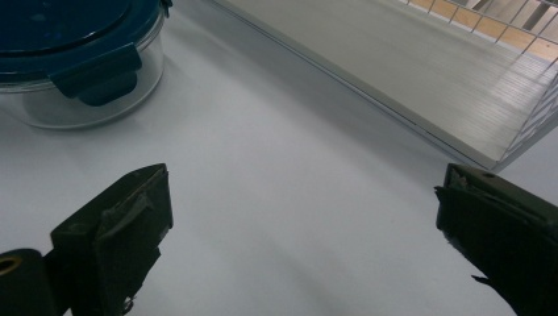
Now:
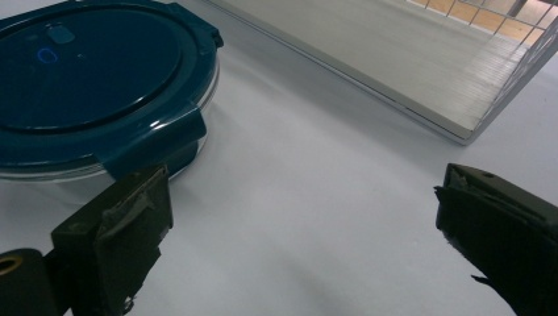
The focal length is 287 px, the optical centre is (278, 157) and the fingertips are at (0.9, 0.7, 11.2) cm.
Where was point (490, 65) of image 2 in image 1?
[516, 87]
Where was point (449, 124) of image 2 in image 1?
[471, 152]
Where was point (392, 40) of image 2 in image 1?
[414, 57]
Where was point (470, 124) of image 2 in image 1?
[496, 154]
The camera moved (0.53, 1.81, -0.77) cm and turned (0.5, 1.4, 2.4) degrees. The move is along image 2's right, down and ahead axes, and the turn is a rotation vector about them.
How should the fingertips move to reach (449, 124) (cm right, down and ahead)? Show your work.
Same point in image 1: (471, 152)
Lens distortion: small
Corrected for the turn = (471, 152) rotated by (-0.5, -1.4, -2.4) degrees = (461, 147)
Shift in y = 147 - 124 = 23 px
Pixels from centre = 147 - 157 = -10 px
Depth = (focal length * move down - pixels from centre * move ahead) / shift = (287 * 1.81 - (-10) * (-0.77)) / 23 = (519.47 - 7.7) / 23 = 511.77 / 23 = 22.3 cm
Right of the camera = (x - centre x) * depth / focal length = (449 - 278) * 22.3 / 287 = 13.3 cm
Down from the camera = (y - centre y) * depth / focal length = (124 - 157) * 22.3 / 287 = -2.6 cm
From the fingertips = (right, down, depth) - fingertips = (13.3, -2.6, 22.3) - (0.9, 0.7, 11.2) = (12.4, -3.3, 11.1) cm
Between the fingers? no
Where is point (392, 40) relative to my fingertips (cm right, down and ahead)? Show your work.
Same point in image 1: (414, 57)
Lens distortion: small
Corrected for the turn = (414, 57) rotated by (-0.5, -1.4, -2.4) degrees = (401, 56)
Shift in y = 56 - 40 = 16 px
Pixels from centre = 56 - 157 = -101 px
Depth = (focal length * move down - pixels from centre * move ahead) / shift = (287 * 1.81 - (-101) * (-0.77)) / 16 = (519.47 - 77.77) / 16 = 441.7 / 16 = 27.6 cm
Right of the camera ≈ 11.1 cm
Down from the camera ≈ -11.4 cm
From the fingertips = (right, down, depth) - fingertips = (11.1, -11.4, 27.6) - (0.9, 0.7, 11.2) = (10.2, -12.1, 16.4) cm
Between the fingers? no
